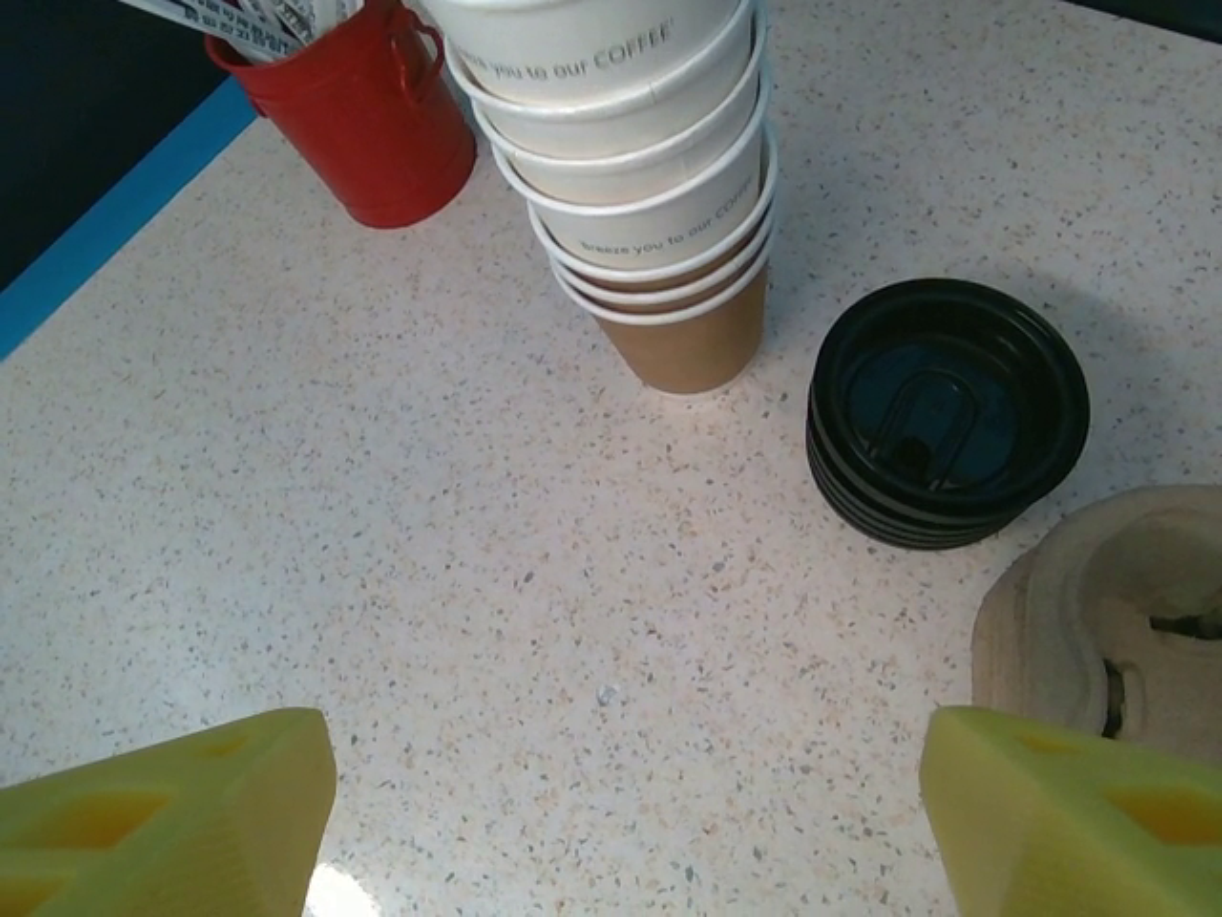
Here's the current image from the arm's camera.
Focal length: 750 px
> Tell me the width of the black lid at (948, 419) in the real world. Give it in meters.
about 0.088 m
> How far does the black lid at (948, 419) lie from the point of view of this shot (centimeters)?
about 26.7 cm
